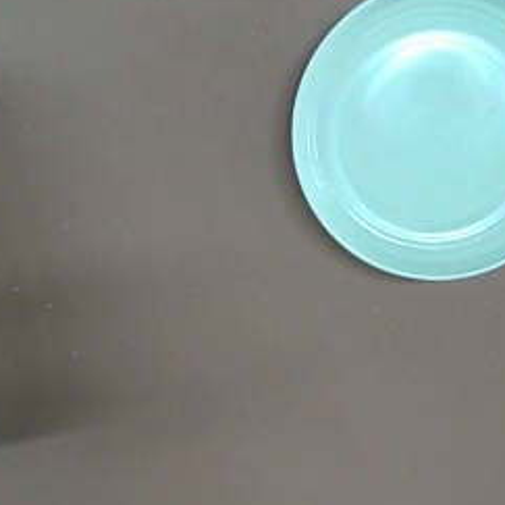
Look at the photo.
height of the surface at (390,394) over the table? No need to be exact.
0 mm
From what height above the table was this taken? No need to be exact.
563 mm
